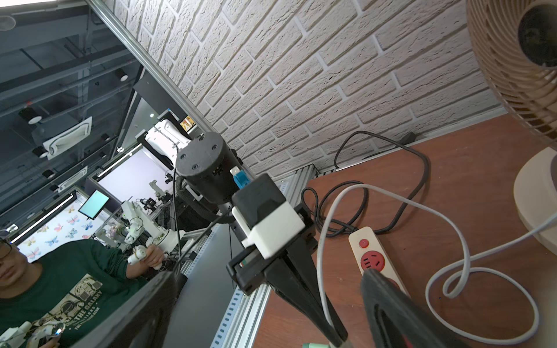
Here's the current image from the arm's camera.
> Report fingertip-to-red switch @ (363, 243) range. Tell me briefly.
Close to 32.0 cm.
